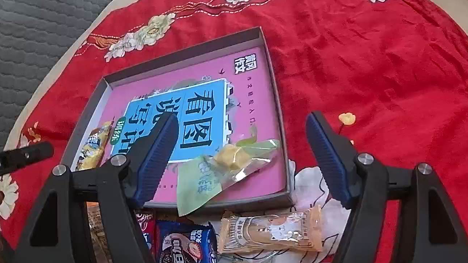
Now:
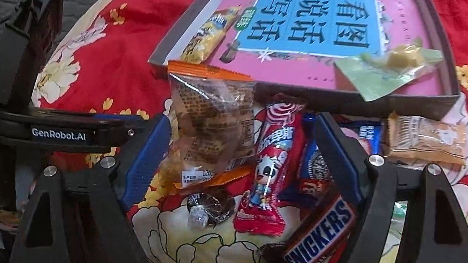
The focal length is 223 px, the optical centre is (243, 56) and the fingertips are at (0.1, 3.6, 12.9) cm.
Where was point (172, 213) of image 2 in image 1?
out of view
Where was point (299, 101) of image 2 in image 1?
[147, 212]
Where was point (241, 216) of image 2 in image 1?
out of view
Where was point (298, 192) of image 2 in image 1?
out of view
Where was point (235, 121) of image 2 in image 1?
[94, 237]
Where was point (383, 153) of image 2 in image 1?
[216, 251]
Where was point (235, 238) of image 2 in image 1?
out of view
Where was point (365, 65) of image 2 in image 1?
[203, 167]
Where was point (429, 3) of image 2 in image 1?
[271, 76]
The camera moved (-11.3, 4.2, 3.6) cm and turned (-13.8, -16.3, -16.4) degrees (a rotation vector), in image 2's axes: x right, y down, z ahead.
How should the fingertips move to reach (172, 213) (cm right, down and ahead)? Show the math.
Match in image 1: out of view, so can't triangulate
Estimated depth ≈ 13.6 cm
Right of the camera ≈ -5.6 cm
Down from the camera ≈ 12.4 cm
Offset = (right, down, depth) − fingertips = (-5.6, 12.4, 13.6) − (0.1, 3.6, 12.9) = (-5.7, 8.8, 0.7) cm
Between the fingers? no
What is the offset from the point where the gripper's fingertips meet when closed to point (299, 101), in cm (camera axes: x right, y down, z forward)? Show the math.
Match in image 1: (147, 212)
Lens distortion: too large to triangulate
Estimated depth ≈ 16.7 cm
Right of the camera ≈ 4.3 cm
Down from the camera ≈ 3.5 cm
Offset = (right, down, depth) − fingertips = (4.3, 3.5, 16.7) − (0.1, 3.6, 12.9) = (4.2, -0.1, 3.8) cm
Between the fingers? no
